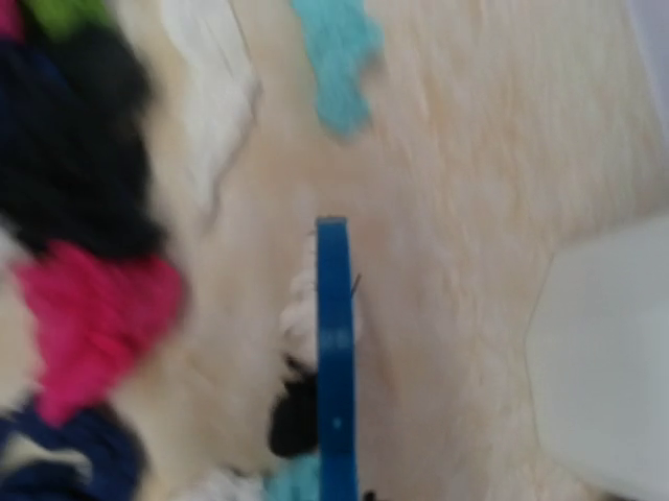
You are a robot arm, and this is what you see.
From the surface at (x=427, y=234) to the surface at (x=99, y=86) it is 6 inches.
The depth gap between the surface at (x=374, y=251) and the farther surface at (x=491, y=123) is 2 inches.
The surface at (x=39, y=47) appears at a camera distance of 6 inches.
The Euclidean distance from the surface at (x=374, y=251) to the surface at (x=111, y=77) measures 5 inches.
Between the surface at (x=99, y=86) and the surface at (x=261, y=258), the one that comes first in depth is the surface at (x=99, y=86).
